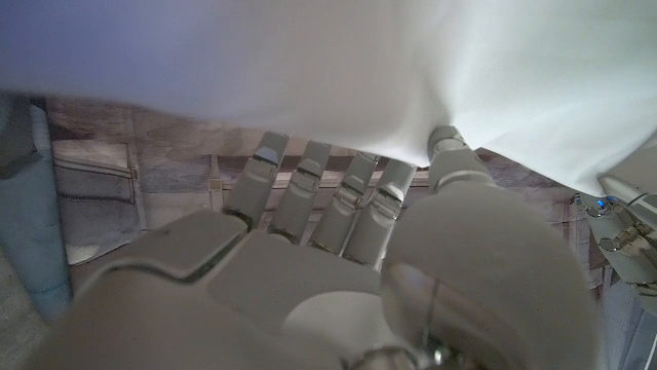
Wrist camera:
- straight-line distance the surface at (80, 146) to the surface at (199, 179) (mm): 224
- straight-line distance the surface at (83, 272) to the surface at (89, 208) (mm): 132
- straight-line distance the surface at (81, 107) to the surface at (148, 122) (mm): 110
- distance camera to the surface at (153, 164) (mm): 499
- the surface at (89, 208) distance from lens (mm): 478
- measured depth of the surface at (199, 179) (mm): 504
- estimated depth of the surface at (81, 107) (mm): 450
